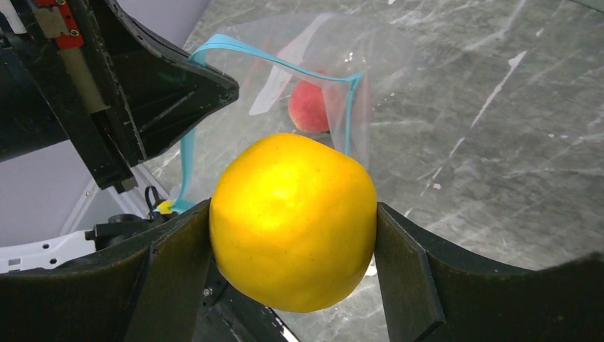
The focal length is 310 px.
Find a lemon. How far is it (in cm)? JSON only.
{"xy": [294, 202], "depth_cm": 11.1}
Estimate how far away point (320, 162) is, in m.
0.12
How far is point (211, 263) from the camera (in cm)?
45.4
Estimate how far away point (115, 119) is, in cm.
14.2
